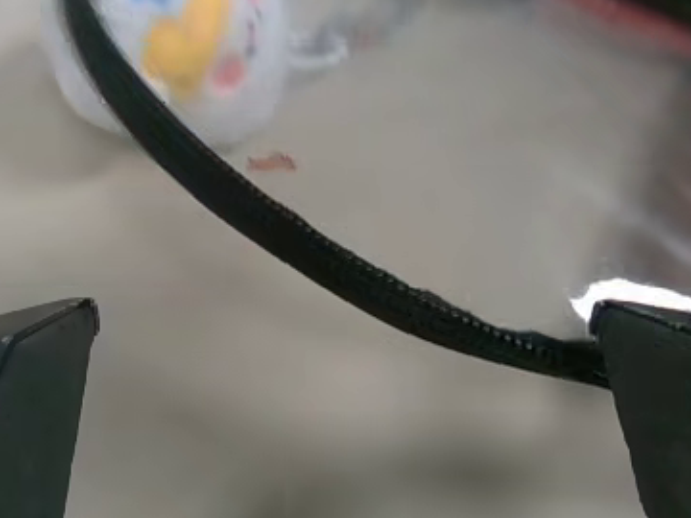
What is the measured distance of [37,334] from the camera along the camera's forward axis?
0.258 ft

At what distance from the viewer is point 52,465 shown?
0.263 feet

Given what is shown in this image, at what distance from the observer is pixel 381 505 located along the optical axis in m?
0.124

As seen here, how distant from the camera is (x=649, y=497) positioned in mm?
91

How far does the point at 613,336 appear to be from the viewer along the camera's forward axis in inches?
4.03

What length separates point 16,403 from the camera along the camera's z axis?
71 millimetres
